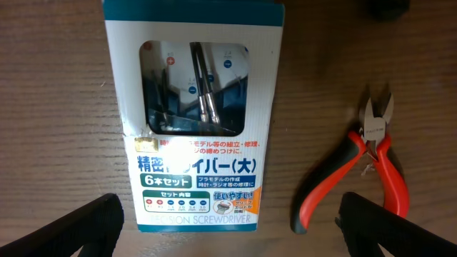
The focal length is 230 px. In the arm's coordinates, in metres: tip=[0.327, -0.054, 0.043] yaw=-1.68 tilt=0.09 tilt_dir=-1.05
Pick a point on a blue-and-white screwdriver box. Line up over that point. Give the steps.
Blue-and-white screwdriver box: at (196, 171)
Going straight down, the gripper lands at: (221, 168)
Error right in the image ≈ -0.014 m
Error up in the image ≈ -0.002 m
Image right, in the arm's axes = (cos(yaw), sin(yaw)) = (cos(-1.68), sin(-1.68)) = (-0.109, -0.994)
Image up, in the arm's axes = (-sin(yaw), cos(yaw)) = (0.994, -0.109)
Move = error right × image right + error up × image up = -0.014 × (-0.109, -0.994) + (-0.002) × (0.994, -0.109) = (0.000, 0.014) m
New position = tip + move = (0.327, -0.054) + (0.000, 0.014) = (0.327, -0.040) m
Length of the move = √(0.000² + 0.014²) = 0.014 m
Already lined up (within 0.02 m)? 0.014 < 0.02, so yes
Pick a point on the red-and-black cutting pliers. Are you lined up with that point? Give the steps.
Red-and-black cutting pliers: at (324, 177)
Going straight down, the gripper lands at: (221, 168)
Error right in the image ≈ 0.066 m
Error up in the image ≈ -0.017 m
Image right, in the arm's axes = (cos(yaw), sin(yaw)) = (cos(-1.68), sin(-1.68)) = (-0.109, -0.994)
Image up, in the arm's axes = (-sin(yaw), cos(yaw)) = (0.994, -0.109)
Move = error right × image right + error up × image up = 0.066 × (-0.109, -0.994) + (-0.017) × (0.994, -0.109) = (-0.024, -0.064) m
New position = tip + move = (0.327, -0.054) + (-0.024, -0.064) = (0.303, -0.118) m
Length of the move = √((-0.024)² + (-0.064)²) = 0.068 m
Lined up (within 0.02 m)? 0.068 ≥ 0.02, so no
